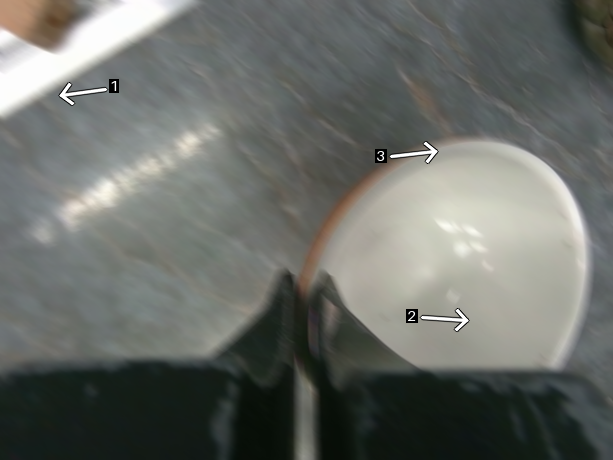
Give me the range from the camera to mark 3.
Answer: About 5.1 inches.
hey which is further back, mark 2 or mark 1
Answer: My answer is mark 1.
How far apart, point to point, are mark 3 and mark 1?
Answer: About 7.8 inches.
